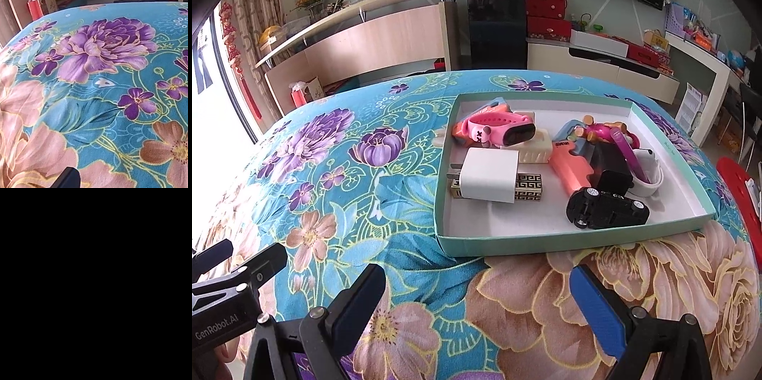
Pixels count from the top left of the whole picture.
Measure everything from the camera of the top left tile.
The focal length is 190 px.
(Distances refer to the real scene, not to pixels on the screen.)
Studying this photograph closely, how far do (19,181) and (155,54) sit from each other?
262mm

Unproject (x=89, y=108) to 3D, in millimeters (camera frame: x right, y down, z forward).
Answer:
(-6, 18, 230)

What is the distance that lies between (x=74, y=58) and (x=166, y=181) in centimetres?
25.0

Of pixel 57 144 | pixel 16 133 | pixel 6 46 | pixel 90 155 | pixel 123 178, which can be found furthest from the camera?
pixel 6 46

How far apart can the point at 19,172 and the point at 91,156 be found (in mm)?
97

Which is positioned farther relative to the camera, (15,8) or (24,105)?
(15,8)

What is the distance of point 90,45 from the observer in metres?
0.341

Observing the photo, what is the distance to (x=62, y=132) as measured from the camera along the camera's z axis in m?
0.217

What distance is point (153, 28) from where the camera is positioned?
0.334 metres

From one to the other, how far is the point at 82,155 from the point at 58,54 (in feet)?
0.730

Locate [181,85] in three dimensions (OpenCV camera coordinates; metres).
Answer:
(0.112, -0.013, 0.218)

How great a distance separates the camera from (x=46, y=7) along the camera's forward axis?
132.2cm

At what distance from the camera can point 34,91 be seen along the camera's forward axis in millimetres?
289

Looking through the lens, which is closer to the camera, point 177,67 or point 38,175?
point 38,175

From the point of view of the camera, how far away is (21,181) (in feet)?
0.625

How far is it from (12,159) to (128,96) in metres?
0.172

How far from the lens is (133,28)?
1.158ft

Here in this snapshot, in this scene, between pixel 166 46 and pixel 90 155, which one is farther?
pixel 166 46

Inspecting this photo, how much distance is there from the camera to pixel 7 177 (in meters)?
0.202

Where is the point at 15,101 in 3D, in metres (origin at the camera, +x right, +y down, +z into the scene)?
(-0.132, 0.008, 0.287)

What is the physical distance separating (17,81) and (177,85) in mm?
273

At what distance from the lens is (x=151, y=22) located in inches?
13.86

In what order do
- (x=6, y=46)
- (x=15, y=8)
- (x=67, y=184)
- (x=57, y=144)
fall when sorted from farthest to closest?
(x=15, y=8) → (x=6, y=46) → (x=57, y=144) → (x=67, y=184)
